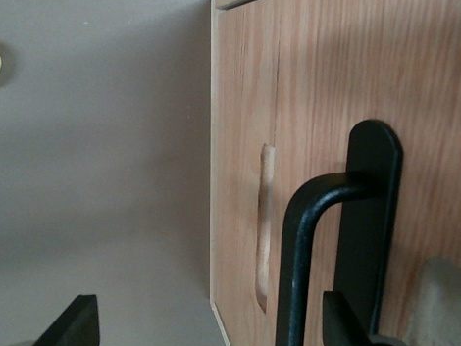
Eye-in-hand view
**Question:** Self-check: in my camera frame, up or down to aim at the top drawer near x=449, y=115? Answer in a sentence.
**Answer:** In this camera frame, the fingers aim at the top drawer near x=449, y=115 once they move up.

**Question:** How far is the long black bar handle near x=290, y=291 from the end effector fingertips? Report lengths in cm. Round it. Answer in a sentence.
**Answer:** The gap between the jaw tips and the long black bar handle near x=290, y=291 is about 4cm.

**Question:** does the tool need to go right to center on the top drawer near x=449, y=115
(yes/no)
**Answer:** yes

